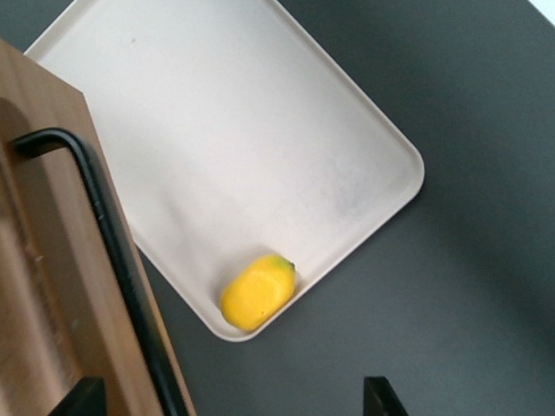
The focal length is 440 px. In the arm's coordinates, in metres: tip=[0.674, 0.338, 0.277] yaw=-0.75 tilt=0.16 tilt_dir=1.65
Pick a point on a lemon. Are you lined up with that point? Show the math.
Lemon: at (264, 288)
Spot straight below the gripper: (281, 286)
Offset right in the image ~ -0.015 m
Offset up in the image ~ -0.002 m
Image right, in the arm's axes = (cos(yaw), sin(yaw)) = (cos(-0.75), sin(-0.75)) = (0.732, -0.682)
Image up, in the arm's axes = (-sin(yaw), cos(yaw)) = (0.682, 0.732)
Move = offset right * image right + offset up * image up = -0.015 * (0.732, -0.682) + (-0.002) * (0.682, 0.732) = (-0.012, 0.009) m
New position = tip + move = (0.674, 0.338) + (-0.012, 0.009) = (0.662, 0.347) m
Length of the move = sqrt((-0.012)**2 + 0.009**2) = 0.015 m
Lined up (within 0.02 m)? 0.015 < 0.02, so yes
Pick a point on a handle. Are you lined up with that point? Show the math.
Handle: at (41, 142)
Spot straight below the gripper: (281, 286)
Offset right in the image ~ -0.086 m
Offset up in the image ~ 0.094 m
Image right, in the arm's axes = (cos(yaw), sin(yaw)) = (cos(-0.75), sin(-0.75)) = (0.732, -0.682)
Image up, in the arm's axes = (-sin(yaw), cos(yaw)) = (0.682, 0.732)
Move = offset right * image right + offset up * image up = -0.086 * (0.732, -0.682) + 0.094 * (0.682, 0.732) = (0.001, 0.127) m
New position = tip + move = (0.674, 0.338) + (0.001, 0.127) = (0.675, 0.465) m
Length of the move = sqrt(0.001**2 + 0.127**2) = 0.127 m
Lined up (within 0.02 m)? 0.127 >= 0.02, so no
